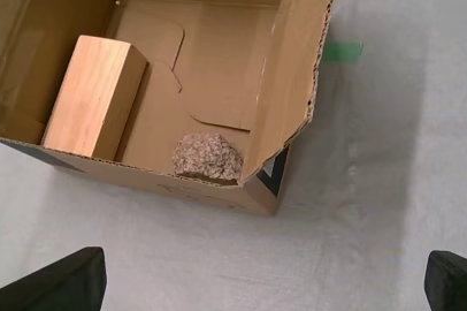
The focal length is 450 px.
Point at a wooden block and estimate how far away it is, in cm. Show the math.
Location: (106, 69)
Endpoints: (61, 86), (129, 110)
Apparent size = √((129 - 61)² + (110 - 86)²) = 72 px
Actual size ≈ 5.8 cm
Depth = focal length · actual size / apparent size = 450 · 5.8 / 72 = 36.2 cm
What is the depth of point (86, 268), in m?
0.095
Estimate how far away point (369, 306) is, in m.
0.295
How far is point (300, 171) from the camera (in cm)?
32.9
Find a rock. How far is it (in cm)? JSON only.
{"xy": [205, 156], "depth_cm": 33.4}
